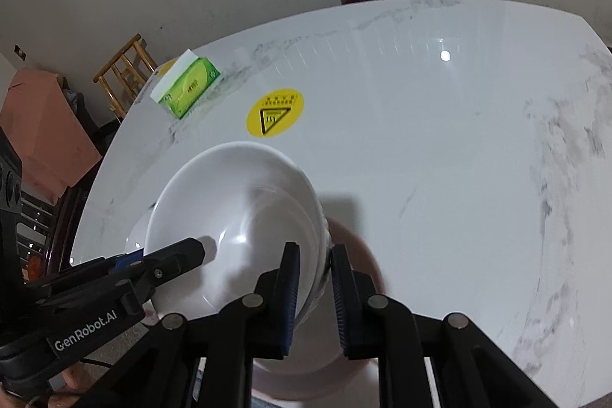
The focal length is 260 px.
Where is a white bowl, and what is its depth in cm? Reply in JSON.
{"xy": [240, 198], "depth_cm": 17.3}
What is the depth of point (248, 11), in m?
1.036
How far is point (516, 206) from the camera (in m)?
0.212
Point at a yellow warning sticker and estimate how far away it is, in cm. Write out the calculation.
Pixel: (278, 109)
Opposite edges: (246, 127), (303, 99)
Size in pixels = √((303 - 246)² + (127 - 99)²) = 64 px
Actual size ≈ 9.8 cm
Depth = focal length · actual size / size in pixels = 260 · 9.8 / 64 = 39.8 cm
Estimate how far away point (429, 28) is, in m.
0.374
